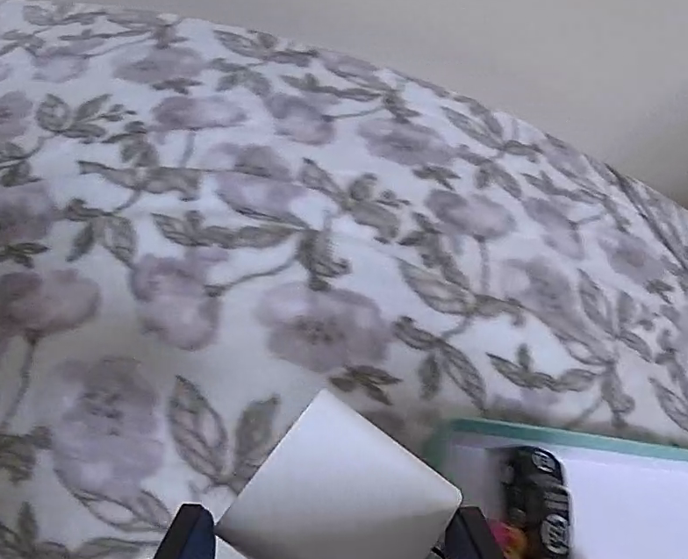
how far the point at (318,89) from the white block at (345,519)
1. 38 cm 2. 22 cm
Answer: 1. 38 cm
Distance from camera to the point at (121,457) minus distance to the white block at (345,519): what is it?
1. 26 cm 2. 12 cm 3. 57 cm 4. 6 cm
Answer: 2. 12 cm
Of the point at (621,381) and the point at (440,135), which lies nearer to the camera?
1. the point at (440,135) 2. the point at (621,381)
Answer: 2. the point at (621,381)
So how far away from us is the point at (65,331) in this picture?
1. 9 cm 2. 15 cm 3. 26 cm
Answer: 3. 26 cm
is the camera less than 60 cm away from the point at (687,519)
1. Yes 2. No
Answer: 1. Yes
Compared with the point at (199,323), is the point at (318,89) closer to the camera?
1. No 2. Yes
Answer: 1. No
